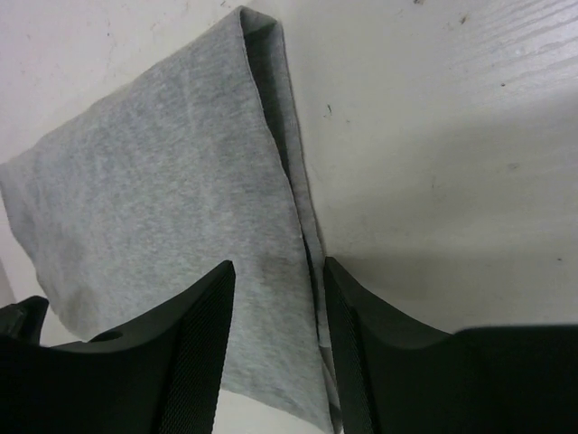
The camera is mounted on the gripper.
The scene depth at point (171,374) is 74 mm.
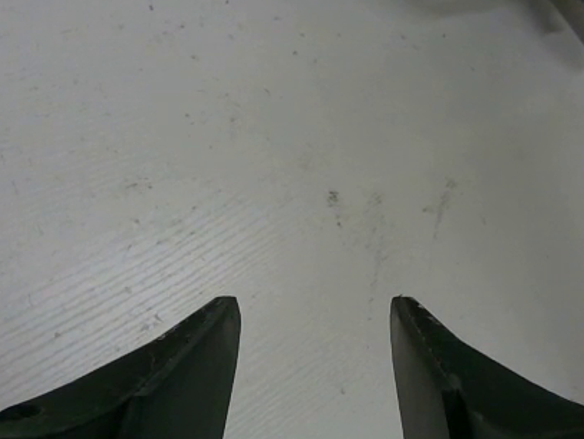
The scene depth at point (116,261) is 275 mm.
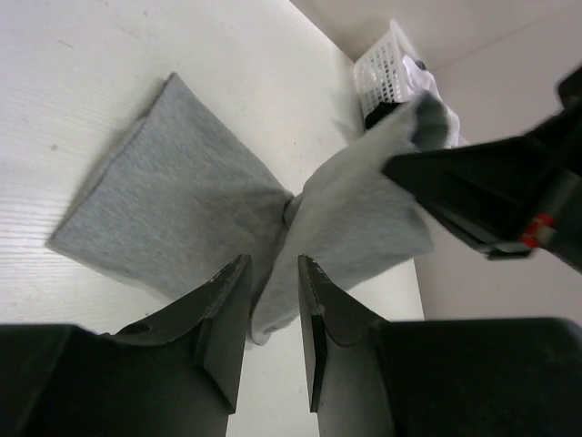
The scene depth at point (59,272) is 231 mm.
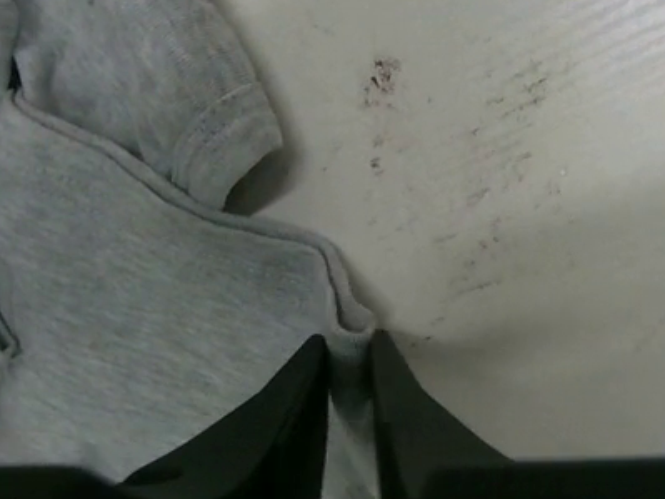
The scene depth at point (574,19) is 117 mm.
